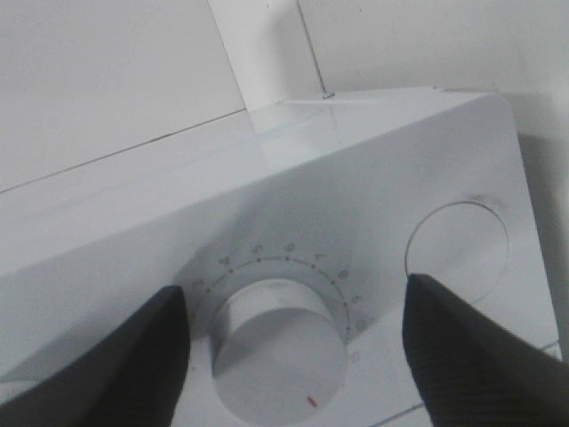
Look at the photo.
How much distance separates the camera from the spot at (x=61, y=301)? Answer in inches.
around 4.6 in

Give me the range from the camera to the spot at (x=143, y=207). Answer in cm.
around 13.2 cm

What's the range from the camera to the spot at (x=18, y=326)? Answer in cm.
around 11.7 cm

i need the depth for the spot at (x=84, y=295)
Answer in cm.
around 11.8 cm

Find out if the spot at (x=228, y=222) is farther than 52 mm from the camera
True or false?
true

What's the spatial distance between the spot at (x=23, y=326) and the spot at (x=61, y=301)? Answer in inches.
around 0.5 in

